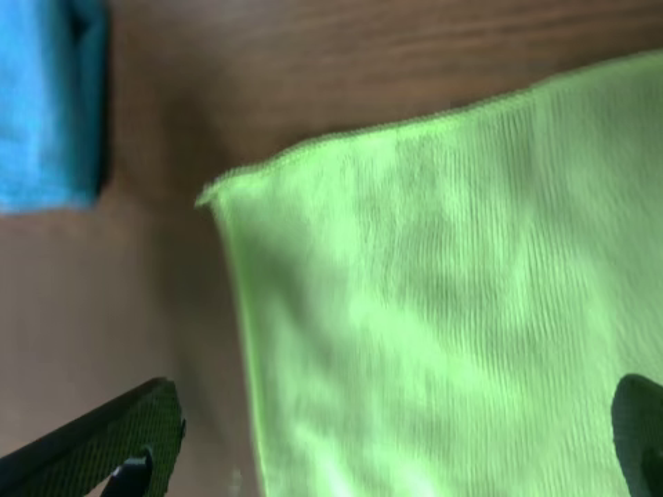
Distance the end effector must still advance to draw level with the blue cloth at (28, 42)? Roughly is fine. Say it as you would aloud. Twenty-four centimetres
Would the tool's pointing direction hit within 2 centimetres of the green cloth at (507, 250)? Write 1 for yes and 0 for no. 0
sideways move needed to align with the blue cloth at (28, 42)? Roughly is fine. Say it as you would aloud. Left by twenty-three centimetres
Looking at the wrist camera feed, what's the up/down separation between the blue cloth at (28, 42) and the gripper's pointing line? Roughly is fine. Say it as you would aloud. Up by seven centimetres
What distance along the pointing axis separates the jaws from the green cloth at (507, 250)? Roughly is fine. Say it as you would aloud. Eight centimetres
